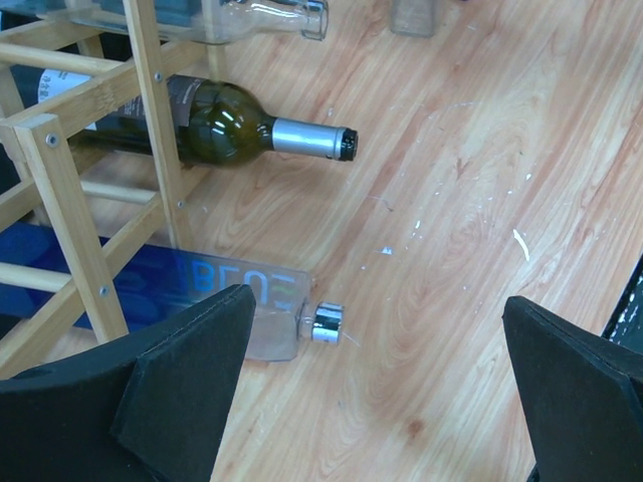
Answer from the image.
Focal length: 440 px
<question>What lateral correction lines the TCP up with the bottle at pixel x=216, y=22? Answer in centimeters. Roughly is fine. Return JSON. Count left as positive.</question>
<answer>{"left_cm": 13}</answer>
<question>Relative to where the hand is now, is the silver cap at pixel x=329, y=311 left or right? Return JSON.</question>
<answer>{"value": "left"}</answer>
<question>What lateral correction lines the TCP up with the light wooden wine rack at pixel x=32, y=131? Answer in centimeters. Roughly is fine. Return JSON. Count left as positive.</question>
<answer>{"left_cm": 17}</answer>
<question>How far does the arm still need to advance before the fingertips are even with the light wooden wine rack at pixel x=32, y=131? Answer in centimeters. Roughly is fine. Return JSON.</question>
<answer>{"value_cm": 9}</answer>
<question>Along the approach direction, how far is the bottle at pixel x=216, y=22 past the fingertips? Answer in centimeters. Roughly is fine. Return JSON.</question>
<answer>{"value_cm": 26}</answer>
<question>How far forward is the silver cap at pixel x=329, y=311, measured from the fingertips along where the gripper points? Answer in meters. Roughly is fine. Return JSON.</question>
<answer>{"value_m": 0.10}</answer>
